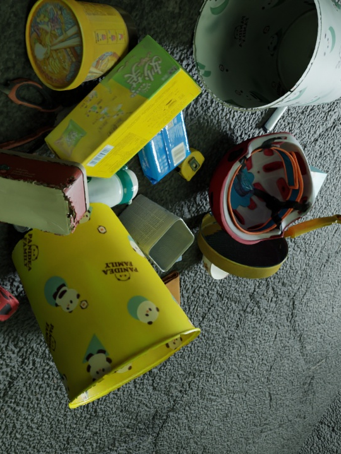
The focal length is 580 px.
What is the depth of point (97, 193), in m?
0.91
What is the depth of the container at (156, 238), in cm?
108.4
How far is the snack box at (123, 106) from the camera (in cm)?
85.1
